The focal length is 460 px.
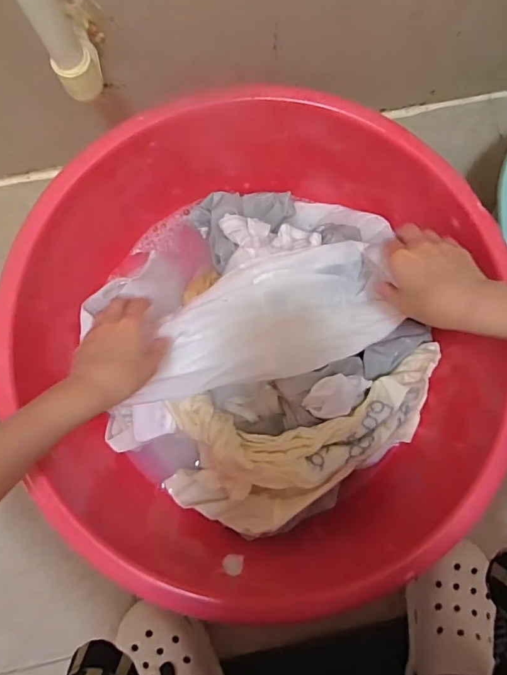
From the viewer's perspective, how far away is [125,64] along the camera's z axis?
19.04 inches

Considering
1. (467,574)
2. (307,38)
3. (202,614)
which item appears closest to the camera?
(202,614)

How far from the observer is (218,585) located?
43.0 centimetres

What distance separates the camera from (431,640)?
0.542 metres

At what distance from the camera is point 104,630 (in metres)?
0.575

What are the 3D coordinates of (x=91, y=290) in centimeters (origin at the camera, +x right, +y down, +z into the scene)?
(-19.7, -5.9, 55.9)

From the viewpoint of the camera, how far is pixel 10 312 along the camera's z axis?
0.427 metres

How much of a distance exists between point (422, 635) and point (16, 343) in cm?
55.7

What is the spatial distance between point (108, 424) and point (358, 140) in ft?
1.421

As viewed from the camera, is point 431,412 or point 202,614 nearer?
point 202,614

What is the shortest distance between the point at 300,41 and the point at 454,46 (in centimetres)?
20.8

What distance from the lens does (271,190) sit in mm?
596

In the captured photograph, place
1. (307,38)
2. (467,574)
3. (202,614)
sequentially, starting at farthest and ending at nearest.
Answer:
1. (467,574)
2. (307,38)
3. (202,614)

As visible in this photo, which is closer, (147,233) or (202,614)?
(202,614)

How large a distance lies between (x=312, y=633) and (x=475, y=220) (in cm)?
53.5

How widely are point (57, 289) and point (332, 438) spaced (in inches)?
13.06

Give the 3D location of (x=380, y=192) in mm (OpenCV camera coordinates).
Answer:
(151, -173, 537)

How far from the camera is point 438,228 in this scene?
492mm

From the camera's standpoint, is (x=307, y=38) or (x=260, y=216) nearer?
(x=307, y=38)

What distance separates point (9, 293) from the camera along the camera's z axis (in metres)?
0.429

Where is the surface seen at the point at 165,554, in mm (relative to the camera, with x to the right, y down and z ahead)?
(-100, 244, 533)

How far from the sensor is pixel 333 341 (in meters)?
0.513

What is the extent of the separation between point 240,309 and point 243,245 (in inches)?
3.76
